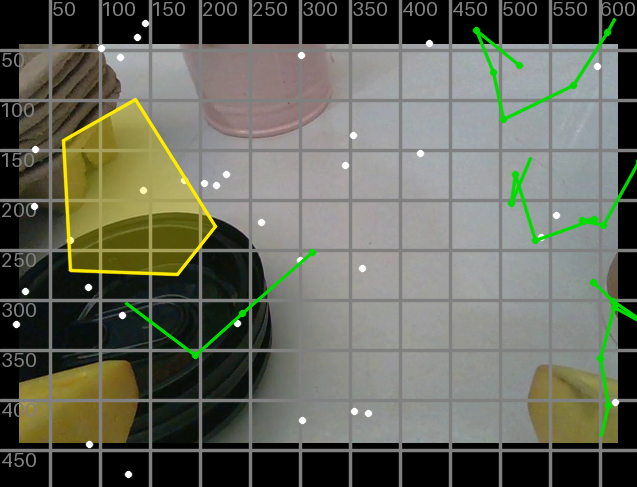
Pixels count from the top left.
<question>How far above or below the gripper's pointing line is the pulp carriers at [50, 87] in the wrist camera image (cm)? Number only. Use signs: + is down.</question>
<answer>-5.3</answer>
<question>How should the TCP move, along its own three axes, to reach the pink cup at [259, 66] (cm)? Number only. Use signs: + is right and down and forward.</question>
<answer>-4.2, -5.8, 17.3</answer>
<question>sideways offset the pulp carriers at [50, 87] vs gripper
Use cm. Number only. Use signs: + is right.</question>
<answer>-12.8</answer>
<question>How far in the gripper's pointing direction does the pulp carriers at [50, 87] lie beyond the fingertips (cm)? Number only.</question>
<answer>12.0</answer>
